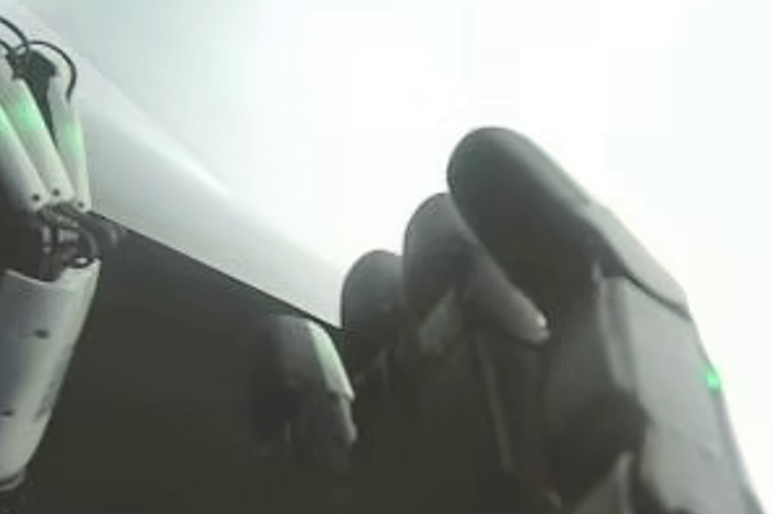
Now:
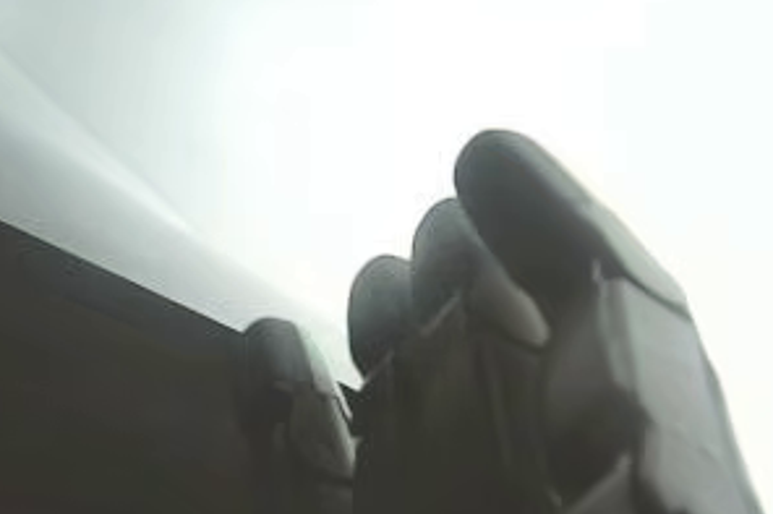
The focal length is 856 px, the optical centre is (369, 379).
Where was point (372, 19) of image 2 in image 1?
out of view
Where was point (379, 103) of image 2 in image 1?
[424, 73]
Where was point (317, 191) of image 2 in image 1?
[356, 165]
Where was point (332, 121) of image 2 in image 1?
[374, 92]
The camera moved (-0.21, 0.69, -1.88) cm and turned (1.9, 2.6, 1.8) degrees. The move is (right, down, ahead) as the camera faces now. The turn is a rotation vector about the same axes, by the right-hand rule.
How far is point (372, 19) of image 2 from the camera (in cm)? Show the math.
Same point in image 1: out of view, so can't triangulate
Depth by eye ≈ 44.9 cm
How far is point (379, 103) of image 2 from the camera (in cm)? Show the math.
Same point in image 1: (424, 73)
Lens distortion: small
With the camera's turn undone = (424, 73) rotated by (-1.9, -2.6, -1.8) degrees = (376, 104)
Shift in x = 376 - 379 = -3 px, too small to triangulate
Depth by eye ≈ 48.2 cm
